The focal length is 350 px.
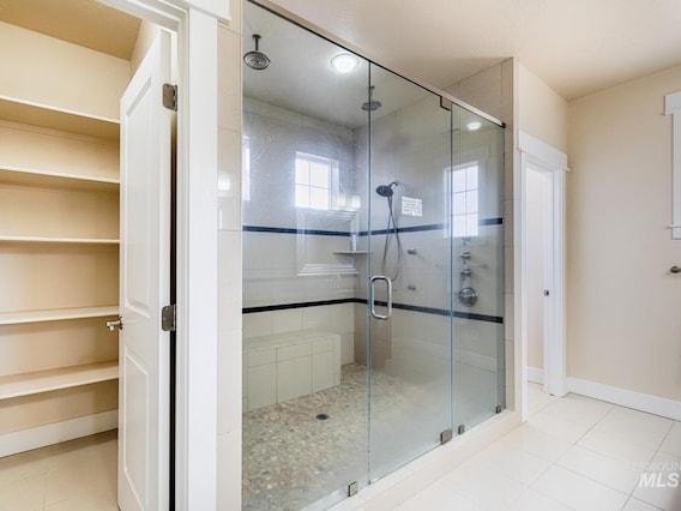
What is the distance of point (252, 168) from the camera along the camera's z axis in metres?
1.83

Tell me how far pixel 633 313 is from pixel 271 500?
3.07m

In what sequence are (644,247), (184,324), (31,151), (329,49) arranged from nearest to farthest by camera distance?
(184,324) → (329,49) → (31,151) → (644,247)

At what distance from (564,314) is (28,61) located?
4.43 m

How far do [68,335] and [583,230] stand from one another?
13.6 ft

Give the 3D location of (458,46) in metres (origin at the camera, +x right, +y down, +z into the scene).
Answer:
(0.79, -1.42, 2.41)

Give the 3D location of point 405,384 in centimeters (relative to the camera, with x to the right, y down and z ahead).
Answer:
(47, 94, 257)

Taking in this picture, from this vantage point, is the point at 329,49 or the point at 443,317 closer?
the point at 329,49

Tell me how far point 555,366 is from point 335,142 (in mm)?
2728

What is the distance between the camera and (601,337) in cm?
310

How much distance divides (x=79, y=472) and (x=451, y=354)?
2421 millimetres

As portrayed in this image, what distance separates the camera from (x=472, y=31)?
2.25 meters

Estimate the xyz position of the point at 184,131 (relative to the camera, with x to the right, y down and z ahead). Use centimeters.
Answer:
(-51, -40, 112)

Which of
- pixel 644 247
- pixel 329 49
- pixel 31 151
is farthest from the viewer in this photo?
pixel 644 247

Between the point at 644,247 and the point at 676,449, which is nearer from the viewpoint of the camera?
the point at 676,449

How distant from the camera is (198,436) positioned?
1.12 meters

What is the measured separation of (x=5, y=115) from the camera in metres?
1.99

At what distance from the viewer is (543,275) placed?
3.30 metres

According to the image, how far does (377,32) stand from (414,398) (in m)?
2.43

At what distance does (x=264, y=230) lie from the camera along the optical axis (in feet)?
6.62

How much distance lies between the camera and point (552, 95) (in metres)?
3.08

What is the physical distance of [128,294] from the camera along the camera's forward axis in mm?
1534

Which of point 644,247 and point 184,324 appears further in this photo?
point 644,247
